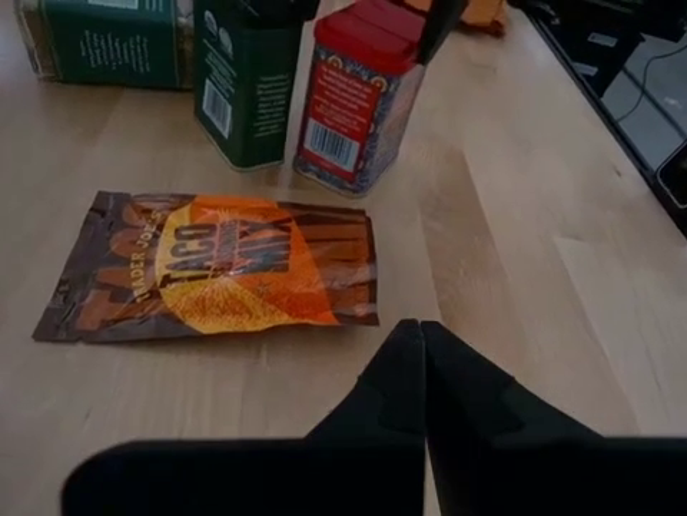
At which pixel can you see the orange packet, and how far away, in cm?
(229, 268), 19.3 cm

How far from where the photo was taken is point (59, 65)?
26.1cm

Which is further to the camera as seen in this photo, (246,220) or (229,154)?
(229,154)

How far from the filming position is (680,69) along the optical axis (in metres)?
3.040

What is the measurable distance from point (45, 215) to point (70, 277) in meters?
0.038

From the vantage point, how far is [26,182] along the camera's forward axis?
21.8cm

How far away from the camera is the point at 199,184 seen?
0.240 metres

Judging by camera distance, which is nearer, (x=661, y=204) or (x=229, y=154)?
(x=229, y=154)

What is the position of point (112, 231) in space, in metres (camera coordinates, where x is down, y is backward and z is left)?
(-0.011, -0.207, 0.099)

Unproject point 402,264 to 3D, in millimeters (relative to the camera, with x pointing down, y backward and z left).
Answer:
(3, -232, -30)

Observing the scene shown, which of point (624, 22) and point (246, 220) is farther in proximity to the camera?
point (624, 22)

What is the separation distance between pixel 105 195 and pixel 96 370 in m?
0.090

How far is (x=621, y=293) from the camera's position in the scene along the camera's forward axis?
0.254 m

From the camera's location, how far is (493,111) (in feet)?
1.203

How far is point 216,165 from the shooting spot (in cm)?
25.3

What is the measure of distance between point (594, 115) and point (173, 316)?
404 millimetres

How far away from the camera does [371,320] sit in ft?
0.602

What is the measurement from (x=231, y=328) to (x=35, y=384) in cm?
6.4
